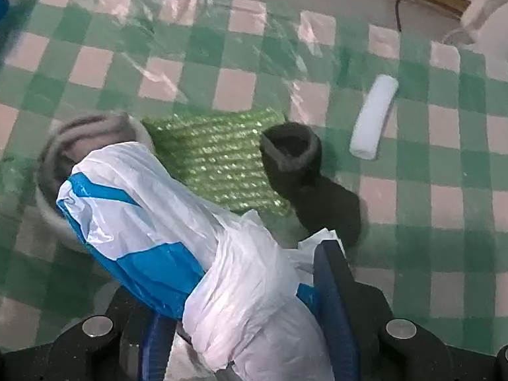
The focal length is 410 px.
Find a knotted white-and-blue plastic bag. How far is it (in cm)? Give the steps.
Position in the image: (206, 265)
Endpoints: (181, 323), (272, 237)
Span in pixels = sqrt((272 - 181)^2 + (323 - 237)^2) = 125 px
Real span: about 3.0 cm
Depth = focal length * real span / span in pixels = 410 * 3.0 / 125 = 9.8 cm
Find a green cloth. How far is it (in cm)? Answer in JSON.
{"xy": [485, 242], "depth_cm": 27.8}
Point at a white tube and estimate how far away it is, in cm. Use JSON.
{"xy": [367, 131], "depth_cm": 29.8}
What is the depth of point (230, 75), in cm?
31.6
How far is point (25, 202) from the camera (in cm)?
25.9
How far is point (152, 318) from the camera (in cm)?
8.2
